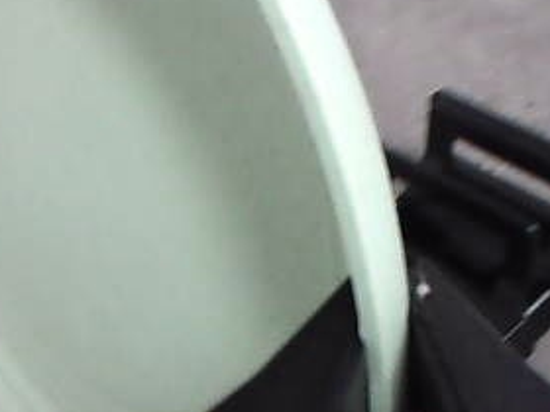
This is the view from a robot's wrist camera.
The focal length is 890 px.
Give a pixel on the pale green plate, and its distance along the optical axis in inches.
x=4, y=93, 7.3 inches
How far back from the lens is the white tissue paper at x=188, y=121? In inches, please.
I can't tell, because I don't see any white tissue paper.
